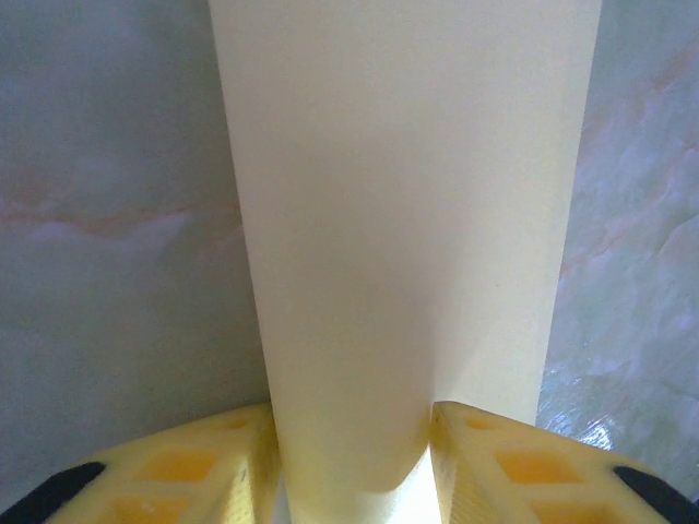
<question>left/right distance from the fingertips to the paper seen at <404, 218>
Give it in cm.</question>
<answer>1.0 right</answer>
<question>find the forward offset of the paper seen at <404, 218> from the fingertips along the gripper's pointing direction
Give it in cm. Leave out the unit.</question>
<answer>1.2</answer>
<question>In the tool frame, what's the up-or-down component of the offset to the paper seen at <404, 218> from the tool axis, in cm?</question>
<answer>3.8 up</answer>
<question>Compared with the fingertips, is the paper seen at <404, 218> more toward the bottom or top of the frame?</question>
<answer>top</answer>
